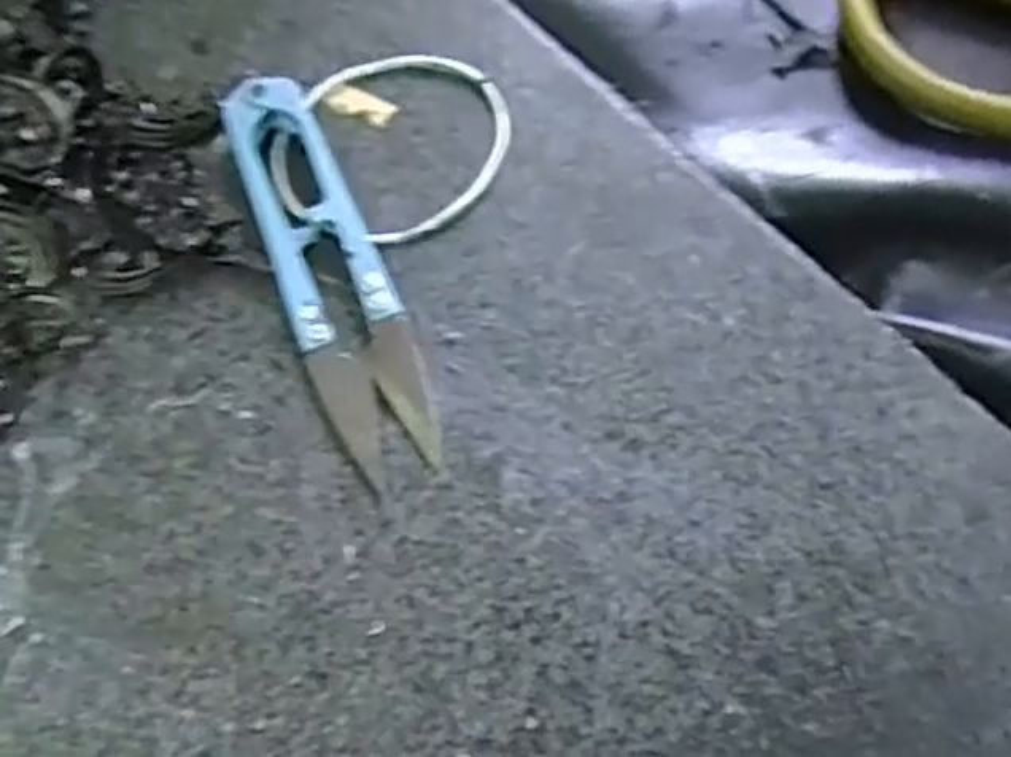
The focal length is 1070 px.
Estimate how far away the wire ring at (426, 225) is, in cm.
25.5
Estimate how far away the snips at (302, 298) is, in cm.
23.8
